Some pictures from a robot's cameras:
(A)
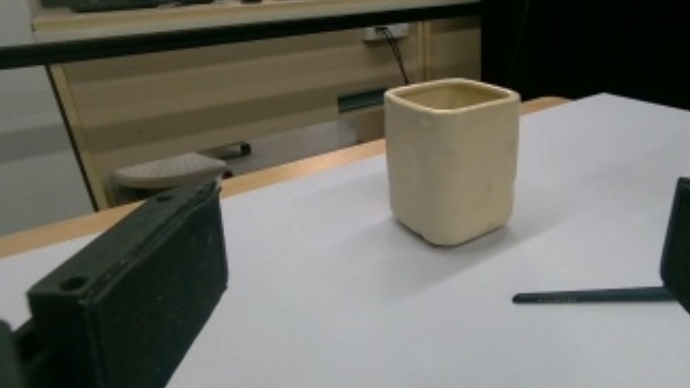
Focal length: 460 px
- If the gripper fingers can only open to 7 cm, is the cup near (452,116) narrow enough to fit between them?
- No
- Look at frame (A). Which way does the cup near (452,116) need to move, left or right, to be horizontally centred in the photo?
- Left
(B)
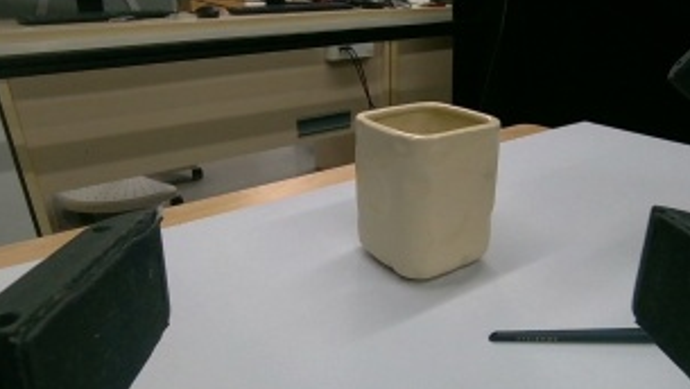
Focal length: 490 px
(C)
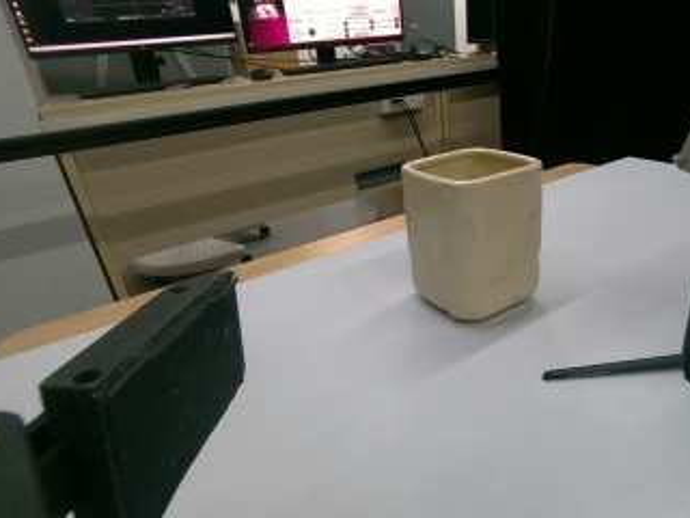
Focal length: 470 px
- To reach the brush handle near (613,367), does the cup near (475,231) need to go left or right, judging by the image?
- Right
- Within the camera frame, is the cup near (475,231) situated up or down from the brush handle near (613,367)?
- Up
